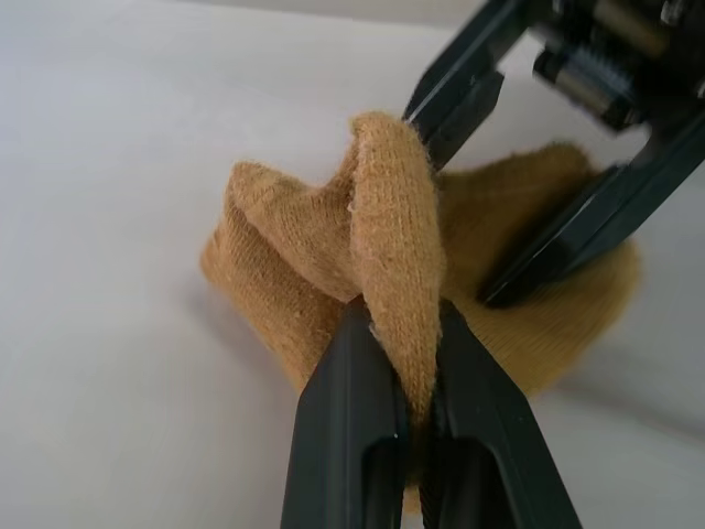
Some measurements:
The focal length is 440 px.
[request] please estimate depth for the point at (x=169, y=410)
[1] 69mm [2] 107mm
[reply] 2
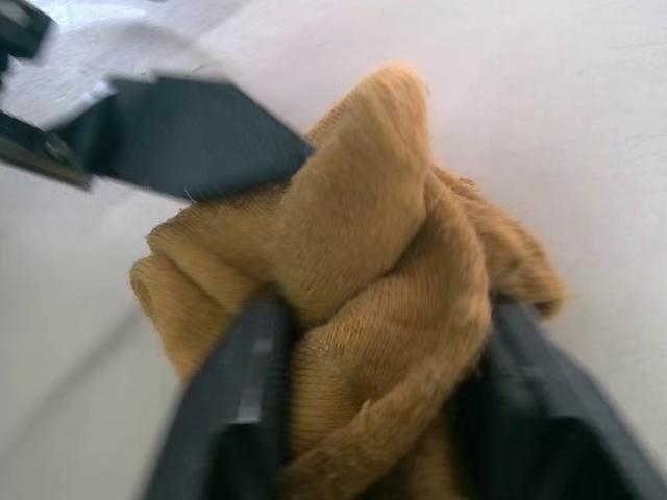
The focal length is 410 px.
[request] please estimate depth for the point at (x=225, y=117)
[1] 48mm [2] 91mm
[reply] 2
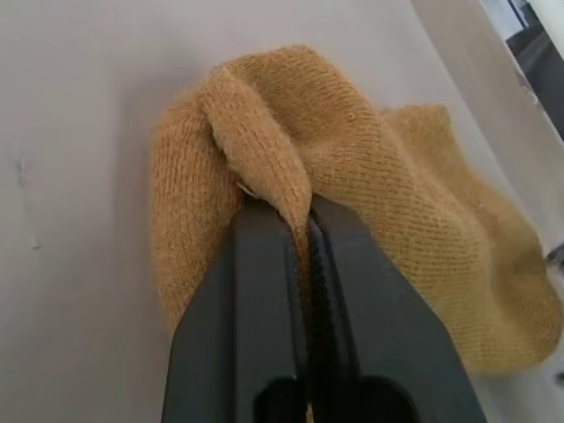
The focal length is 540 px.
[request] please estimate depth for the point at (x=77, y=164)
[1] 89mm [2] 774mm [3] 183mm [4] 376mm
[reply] 1
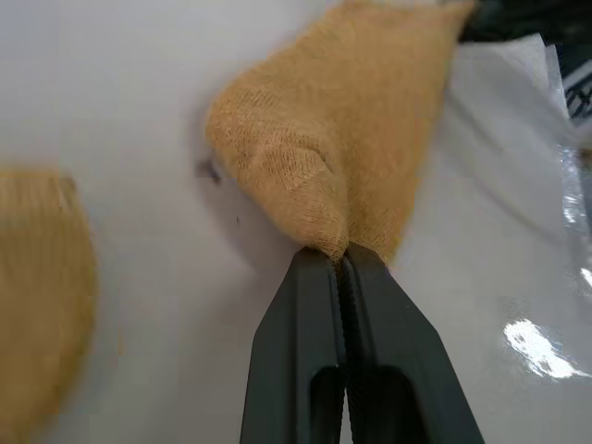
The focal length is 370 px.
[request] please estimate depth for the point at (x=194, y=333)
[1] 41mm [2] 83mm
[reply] 2
